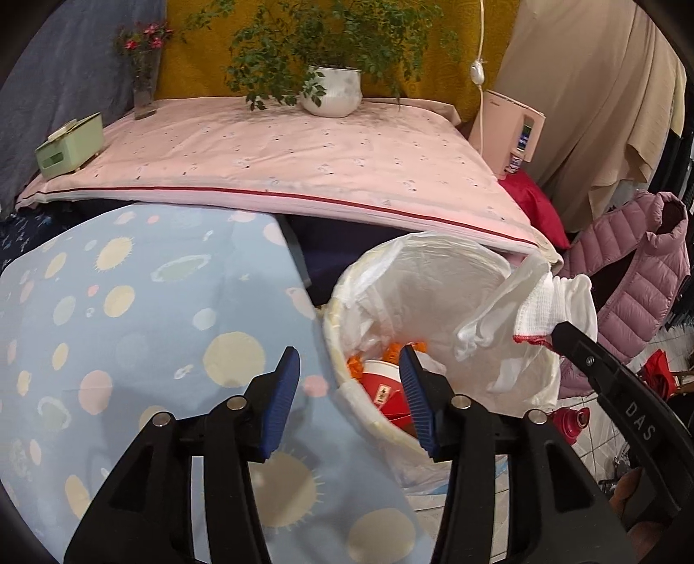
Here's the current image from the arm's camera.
**Question:** What's the depth of the potted plant near (334, 86) in this frame?
**Answer:** 512mm, roughly.

**Question:** what is distance of the blue dotted cloth near (130, 326) to the camera
**Answer:** Roughly 196mm from the viewpoint.

**Question:** Estimate how far from the lens the round trash bin near (347, 303) is.
**Answer:** Roughly 239mm.

**Question:** Looking at this photo, what's the depth of the spot at (575, 288)?
**Answer:** Its depth is about 135mm.

**Question:** depth of the spot at (214, 323)
**Answer:** It's about 216mm away.

**Question:** Now find how far the blue dotted cloth near (130, 326) is from the red cup near (382, 386).
**Answer:** ~304mm

**Question:** From the camera's point of view, which is nearer: the spot at (260, 122) or the pink-covered table near (282, 152)?
**Answer:** The pink-covered table near (282, 152) sits closer.

**Question:** What's the depth of the red cup near (382, 386) in this frame?
**Answer:** The red cup near (382, 386) sits about 327mm away.

